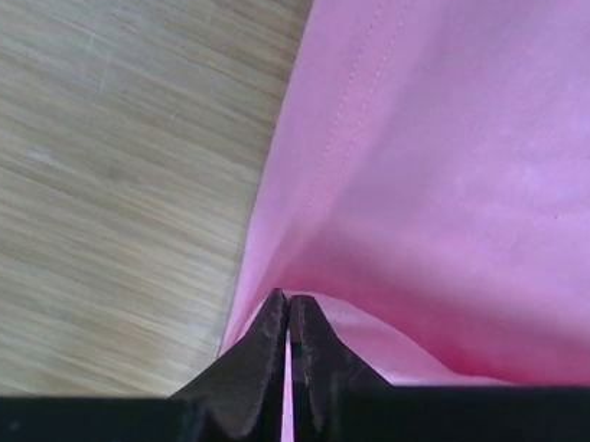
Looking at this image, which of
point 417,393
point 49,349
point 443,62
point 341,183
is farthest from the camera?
point 49,349

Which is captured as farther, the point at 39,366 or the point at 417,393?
the point at 39,366

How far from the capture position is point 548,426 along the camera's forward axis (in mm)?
33

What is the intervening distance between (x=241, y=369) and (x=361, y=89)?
8.5 centimetres

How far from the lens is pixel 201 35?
0.146 metres

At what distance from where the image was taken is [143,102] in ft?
0.517

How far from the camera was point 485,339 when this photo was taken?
191 millimetres

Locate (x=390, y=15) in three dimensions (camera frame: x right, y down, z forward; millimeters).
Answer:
(23, -50, 137)

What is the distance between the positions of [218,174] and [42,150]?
0.174 feet

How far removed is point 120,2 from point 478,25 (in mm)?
88

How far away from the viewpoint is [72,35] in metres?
0.149

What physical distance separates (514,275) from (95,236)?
5.28 inches

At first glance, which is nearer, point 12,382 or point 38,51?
point 38,51

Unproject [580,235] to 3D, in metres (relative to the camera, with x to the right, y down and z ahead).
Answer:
(0.084, 0.004, 0.165)

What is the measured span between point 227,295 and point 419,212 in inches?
2.83

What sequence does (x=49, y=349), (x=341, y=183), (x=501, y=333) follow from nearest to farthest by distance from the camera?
1. (x=341, y=183)
2. (x=501, y=333)
3. (x=49, y=349)

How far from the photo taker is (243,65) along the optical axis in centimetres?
14.9

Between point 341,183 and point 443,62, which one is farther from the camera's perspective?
point 341,183

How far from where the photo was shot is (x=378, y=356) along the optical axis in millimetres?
196

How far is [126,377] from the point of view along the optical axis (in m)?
0.224

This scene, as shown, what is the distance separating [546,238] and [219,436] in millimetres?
148

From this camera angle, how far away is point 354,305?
0.620ft

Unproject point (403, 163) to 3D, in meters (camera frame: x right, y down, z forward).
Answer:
(0.030, -0.016, 0.157)
